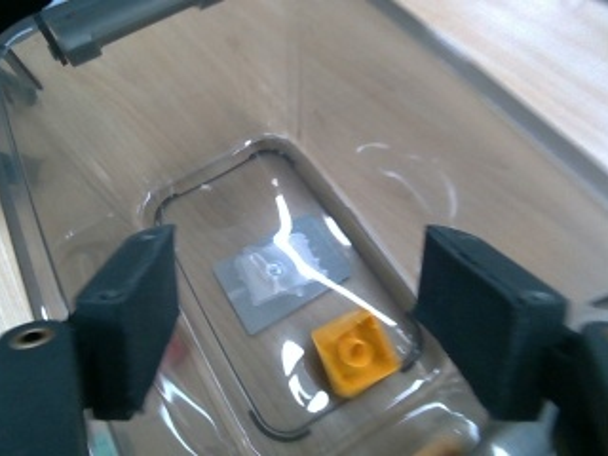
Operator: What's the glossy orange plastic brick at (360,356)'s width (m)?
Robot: 0.037m
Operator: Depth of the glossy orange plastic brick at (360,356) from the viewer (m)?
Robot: 0.217m
